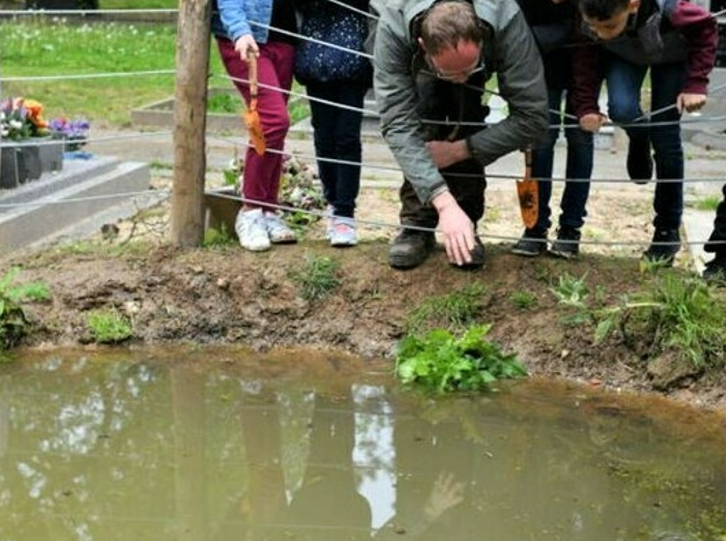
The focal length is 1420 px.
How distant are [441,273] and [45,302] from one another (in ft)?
5.17

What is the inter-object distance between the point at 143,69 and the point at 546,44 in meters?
9.66

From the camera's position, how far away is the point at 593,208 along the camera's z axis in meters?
8.09

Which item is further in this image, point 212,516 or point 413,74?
point 413,74

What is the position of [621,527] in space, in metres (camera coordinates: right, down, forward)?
(0.73, 0.73, 4.01)

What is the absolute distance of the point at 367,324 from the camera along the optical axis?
5584 mm

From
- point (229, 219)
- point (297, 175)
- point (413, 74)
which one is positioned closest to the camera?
point (413, 74)

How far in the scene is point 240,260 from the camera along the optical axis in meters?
5.83

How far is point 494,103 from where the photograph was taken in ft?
37.5

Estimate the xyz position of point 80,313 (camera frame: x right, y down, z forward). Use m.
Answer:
(-1.12, 0.17, 5.65)

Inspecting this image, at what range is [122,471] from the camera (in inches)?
173

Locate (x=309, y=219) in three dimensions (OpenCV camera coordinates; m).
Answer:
(-0.26, -0.25, 7.02)

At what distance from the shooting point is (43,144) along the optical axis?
22.5ft

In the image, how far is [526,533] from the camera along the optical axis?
3980 mm

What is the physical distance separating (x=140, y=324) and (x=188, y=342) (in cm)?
21

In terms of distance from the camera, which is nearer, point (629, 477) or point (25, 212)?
point (629, 477)

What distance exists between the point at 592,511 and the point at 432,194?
1371 millimetres

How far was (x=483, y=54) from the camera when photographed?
506 centimetres

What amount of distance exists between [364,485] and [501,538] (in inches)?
21.5

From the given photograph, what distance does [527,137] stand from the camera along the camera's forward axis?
519cm

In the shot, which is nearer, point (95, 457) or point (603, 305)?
point (95, 457)

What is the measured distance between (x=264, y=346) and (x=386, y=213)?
2.38 metres

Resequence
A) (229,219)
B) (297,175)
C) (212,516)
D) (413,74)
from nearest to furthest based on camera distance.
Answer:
(212,516) < (413,74) < (229,219) < (297,175)
